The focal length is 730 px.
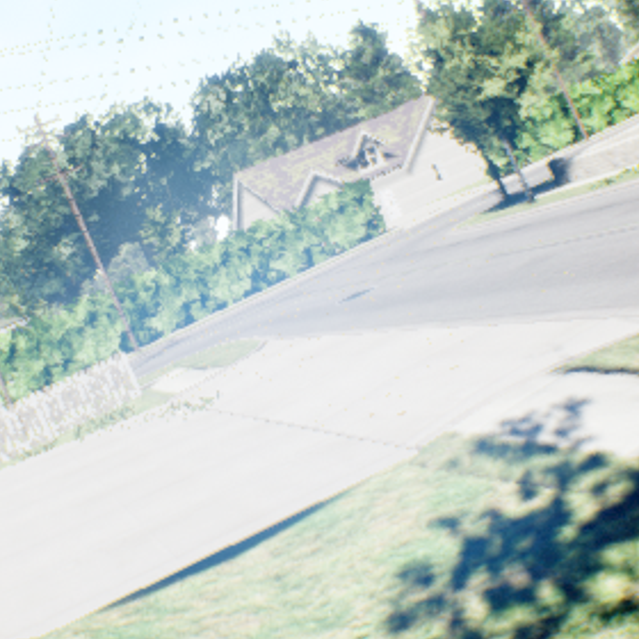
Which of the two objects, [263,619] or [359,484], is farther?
[359,484]

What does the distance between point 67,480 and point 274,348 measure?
6.85 m

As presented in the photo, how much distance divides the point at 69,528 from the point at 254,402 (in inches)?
177

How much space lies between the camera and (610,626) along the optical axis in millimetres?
4156

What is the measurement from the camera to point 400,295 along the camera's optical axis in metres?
17.4

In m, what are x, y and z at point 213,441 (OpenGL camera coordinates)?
(-1.62, -1.75, -10.86)

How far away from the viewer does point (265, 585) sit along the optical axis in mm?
5916

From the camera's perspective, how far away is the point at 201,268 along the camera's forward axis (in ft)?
120

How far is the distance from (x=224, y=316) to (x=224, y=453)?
2356 centimetres

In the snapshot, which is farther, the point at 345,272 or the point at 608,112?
the point at 608,112

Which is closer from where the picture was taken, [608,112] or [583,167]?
[583,167]

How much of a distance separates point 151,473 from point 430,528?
5.27 meters

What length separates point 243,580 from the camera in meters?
6.12

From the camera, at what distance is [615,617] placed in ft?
13.8

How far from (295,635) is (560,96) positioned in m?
47.8

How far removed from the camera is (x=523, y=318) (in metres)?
10.8

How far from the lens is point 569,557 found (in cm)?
486

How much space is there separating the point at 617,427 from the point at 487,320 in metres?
5.48

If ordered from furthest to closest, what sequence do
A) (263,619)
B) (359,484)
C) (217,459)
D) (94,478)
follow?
1. (94,478)
2. (217,459)
3. (359,484)
4. (263,619)

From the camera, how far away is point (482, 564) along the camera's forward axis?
5151 millimetres

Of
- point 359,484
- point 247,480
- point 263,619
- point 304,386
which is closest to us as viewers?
point 263,619

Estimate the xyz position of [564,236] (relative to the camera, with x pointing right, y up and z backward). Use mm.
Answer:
(5007, 1839, -16115)

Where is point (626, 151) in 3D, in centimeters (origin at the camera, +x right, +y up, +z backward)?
(908, 520, -2320)
